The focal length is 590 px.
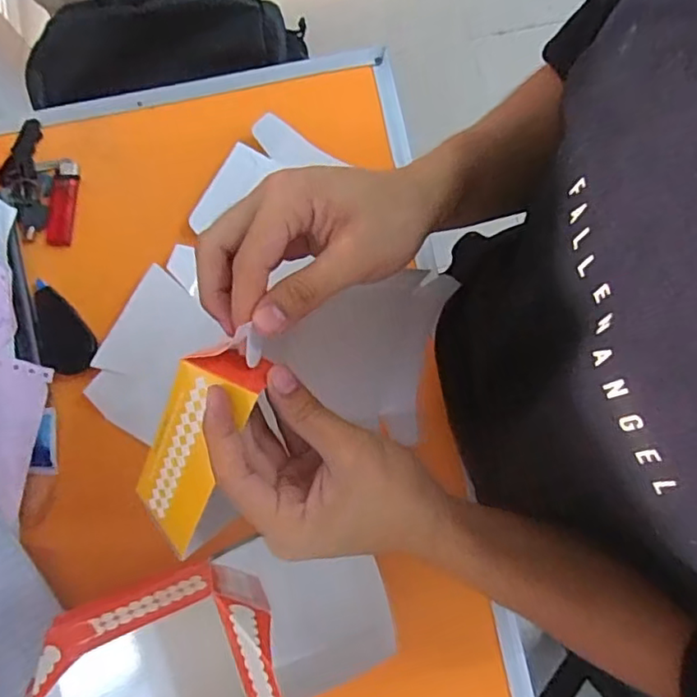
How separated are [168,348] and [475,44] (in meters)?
2.183

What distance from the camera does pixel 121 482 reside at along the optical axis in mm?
505

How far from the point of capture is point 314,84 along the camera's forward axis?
0.600 m

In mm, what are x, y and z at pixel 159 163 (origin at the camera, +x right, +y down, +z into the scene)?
(-191, -187, 600)

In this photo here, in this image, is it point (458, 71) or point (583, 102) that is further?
point (458, 71)

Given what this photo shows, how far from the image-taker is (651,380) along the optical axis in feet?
0.741

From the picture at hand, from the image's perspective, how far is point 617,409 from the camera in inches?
9.58

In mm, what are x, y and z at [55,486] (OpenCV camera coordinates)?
(-250, 117, 506)

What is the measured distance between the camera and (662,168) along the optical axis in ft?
0.718

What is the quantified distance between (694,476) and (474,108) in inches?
94.72

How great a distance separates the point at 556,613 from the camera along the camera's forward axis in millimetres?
323

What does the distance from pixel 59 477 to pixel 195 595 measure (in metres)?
0.192

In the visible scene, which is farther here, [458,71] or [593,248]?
[458,71]

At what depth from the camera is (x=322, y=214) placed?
11.10 inches

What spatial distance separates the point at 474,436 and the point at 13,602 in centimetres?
39.7

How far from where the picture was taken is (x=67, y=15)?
1.956 ft

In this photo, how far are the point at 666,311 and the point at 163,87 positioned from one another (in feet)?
1.753

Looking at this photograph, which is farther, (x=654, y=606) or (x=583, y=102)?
(x=654, y=606)

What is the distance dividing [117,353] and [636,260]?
43.5 centimetres

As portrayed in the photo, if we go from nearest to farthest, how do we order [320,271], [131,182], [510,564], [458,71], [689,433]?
[689,433], [320,271], [510,564], [131,182], [458,71]

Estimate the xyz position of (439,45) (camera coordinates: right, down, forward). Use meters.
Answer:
(0.346, -1.155, 2.264)

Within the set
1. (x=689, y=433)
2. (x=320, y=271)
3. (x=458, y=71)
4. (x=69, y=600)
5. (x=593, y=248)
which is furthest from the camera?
(x=458, y=71)

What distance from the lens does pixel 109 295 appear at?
586mm
